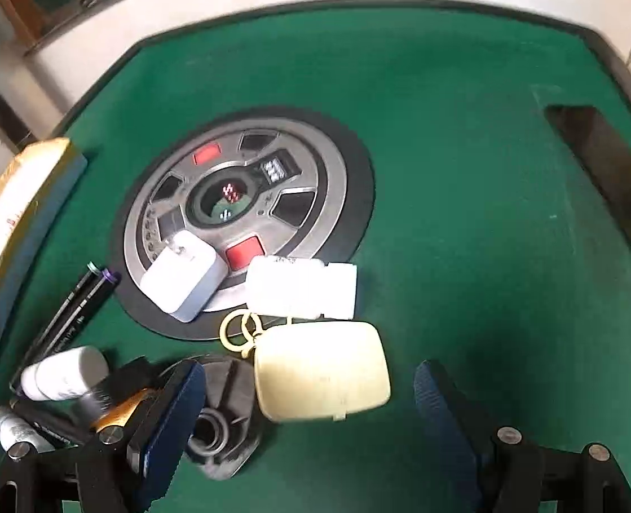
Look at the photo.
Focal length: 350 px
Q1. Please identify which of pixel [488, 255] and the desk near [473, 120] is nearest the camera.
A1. Pixel [488, 255].

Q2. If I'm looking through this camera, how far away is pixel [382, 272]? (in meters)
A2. Around 0.191 m.

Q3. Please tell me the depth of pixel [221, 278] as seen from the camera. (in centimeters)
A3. Around 20.1 cm.

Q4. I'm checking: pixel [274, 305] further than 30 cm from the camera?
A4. No.

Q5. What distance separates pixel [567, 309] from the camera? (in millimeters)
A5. Around 155 mm.

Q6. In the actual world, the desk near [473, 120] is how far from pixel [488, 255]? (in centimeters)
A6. Around 12.6 cm.

